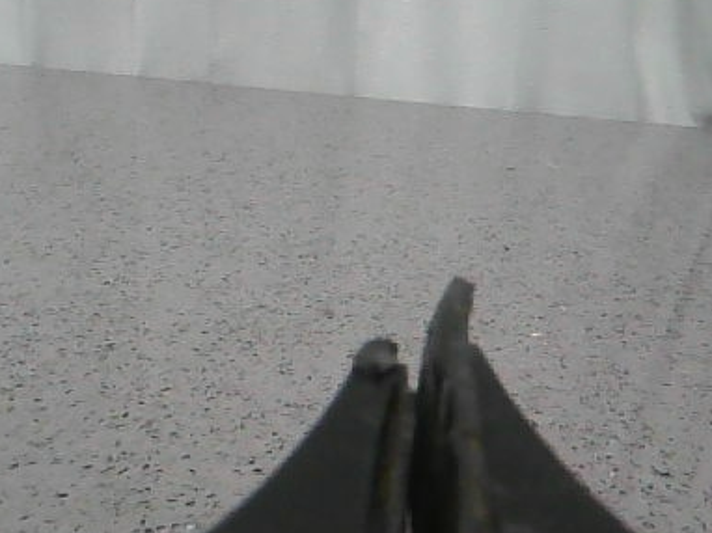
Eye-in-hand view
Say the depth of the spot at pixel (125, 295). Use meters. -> 0.392 meters
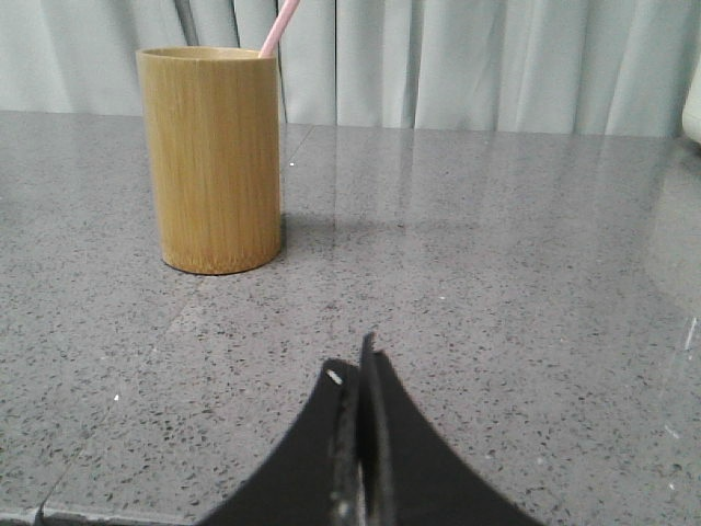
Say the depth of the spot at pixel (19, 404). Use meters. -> 0.234 meters
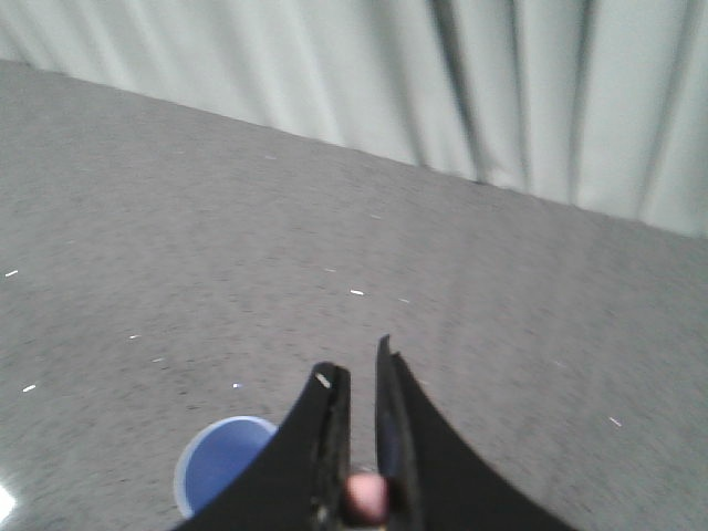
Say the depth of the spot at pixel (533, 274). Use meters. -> 0.575 meters
